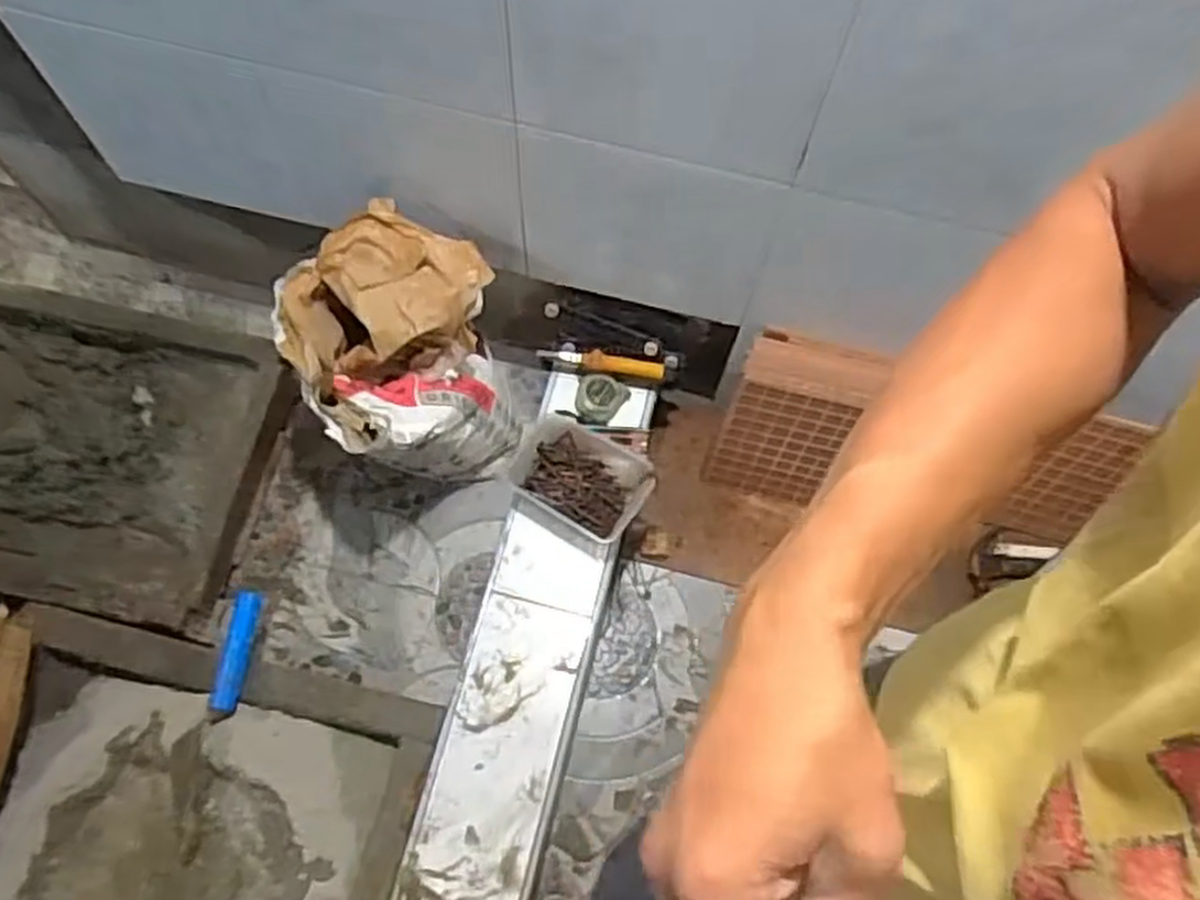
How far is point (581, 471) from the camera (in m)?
1.156
